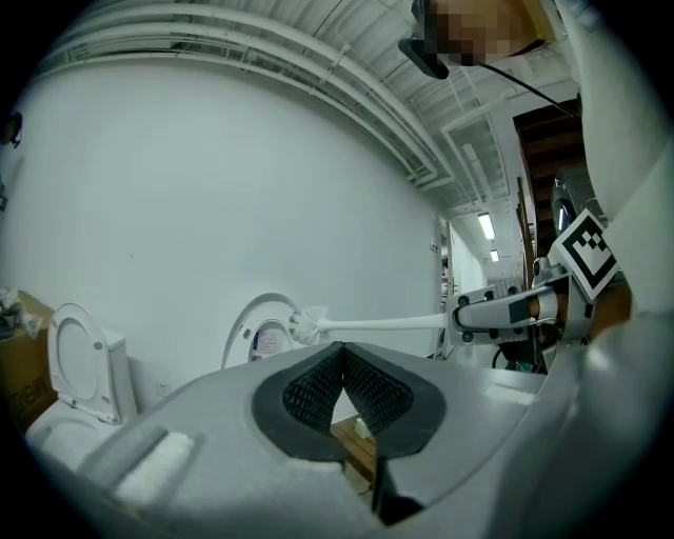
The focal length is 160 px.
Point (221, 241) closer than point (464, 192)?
Yes.
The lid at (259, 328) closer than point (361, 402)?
No.
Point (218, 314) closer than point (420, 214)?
Yes.
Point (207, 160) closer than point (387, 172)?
Yes.
